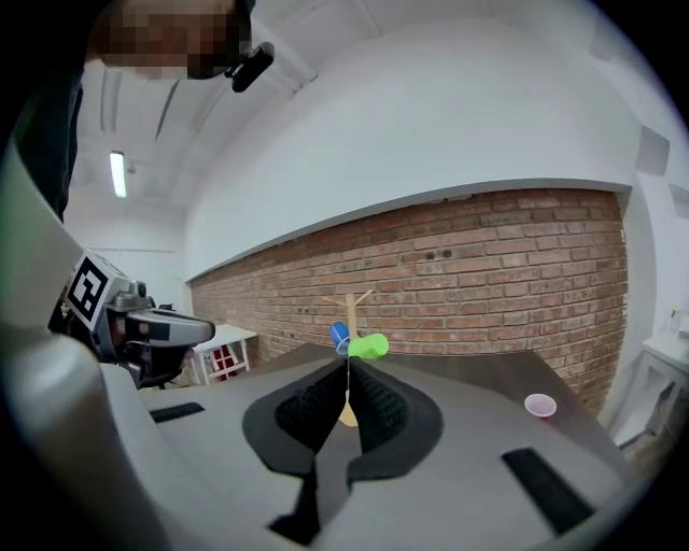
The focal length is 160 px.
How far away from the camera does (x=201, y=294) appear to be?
2286 mm

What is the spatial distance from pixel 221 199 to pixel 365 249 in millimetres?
1853

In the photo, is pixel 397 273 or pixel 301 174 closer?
pixel 397 273

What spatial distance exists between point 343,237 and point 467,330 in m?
0.763

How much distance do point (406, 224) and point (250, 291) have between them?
1.397 m

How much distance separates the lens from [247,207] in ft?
3.767

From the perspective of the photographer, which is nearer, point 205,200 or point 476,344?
point 476,344

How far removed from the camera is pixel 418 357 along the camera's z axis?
2.180 ft

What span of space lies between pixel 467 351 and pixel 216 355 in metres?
2.350

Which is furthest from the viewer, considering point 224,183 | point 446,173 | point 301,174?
point 224,183

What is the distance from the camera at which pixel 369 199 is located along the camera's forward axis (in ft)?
2.140

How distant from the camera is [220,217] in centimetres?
146.2

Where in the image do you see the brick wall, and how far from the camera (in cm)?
(484, 258), 56.1 cm

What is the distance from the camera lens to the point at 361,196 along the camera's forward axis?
2.199 feet

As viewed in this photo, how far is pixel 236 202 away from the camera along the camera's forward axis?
4.128 feet

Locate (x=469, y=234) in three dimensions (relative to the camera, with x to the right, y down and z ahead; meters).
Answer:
(0.518, -0.191, 0.588)

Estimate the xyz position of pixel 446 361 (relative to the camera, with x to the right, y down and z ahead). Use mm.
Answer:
(416, 351, 589)

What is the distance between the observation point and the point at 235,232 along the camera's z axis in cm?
124.7
